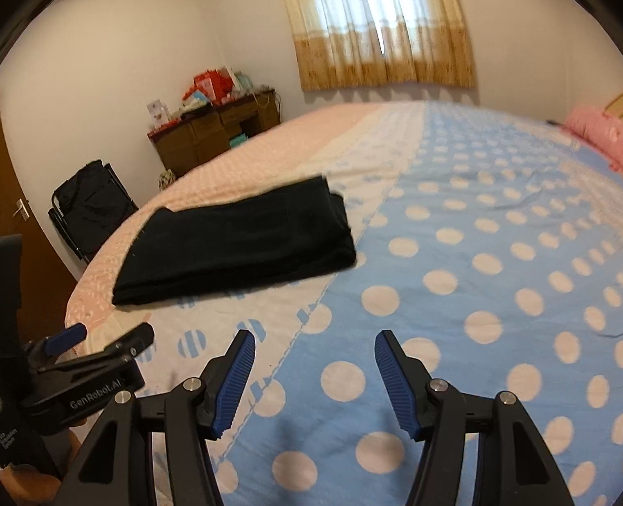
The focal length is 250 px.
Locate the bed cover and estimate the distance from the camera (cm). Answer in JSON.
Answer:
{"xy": [494, 274], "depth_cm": 19.0}

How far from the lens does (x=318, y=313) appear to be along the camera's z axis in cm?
20.4

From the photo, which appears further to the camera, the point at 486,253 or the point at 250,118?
the point at 250,118

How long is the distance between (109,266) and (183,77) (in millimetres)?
2460

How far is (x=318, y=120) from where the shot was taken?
35.59 inches

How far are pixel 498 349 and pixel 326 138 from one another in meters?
0.637

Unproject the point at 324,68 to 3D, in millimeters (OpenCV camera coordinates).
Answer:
(110, -1691, 1837)

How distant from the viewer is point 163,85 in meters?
1.634

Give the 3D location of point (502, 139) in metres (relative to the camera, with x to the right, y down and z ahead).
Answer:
(0.524, -0.327, 0.495)

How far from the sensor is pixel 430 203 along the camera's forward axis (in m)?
0.300

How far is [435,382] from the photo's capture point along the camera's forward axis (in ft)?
0.229

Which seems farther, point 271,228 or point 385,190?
point 385,190

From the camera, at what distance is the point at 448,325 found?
0.548 feet

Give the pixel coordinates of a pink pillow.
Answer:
[600,139]

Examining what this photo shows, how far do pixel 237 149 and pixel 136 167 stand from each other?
1.597 m

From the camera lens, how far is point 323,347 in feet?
0.589

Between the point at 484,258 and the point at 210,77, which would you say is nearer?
the point at 484,258

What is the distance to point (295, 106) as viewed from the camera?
2270 millimetres

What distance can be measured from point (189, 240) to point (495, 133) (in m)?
0.835
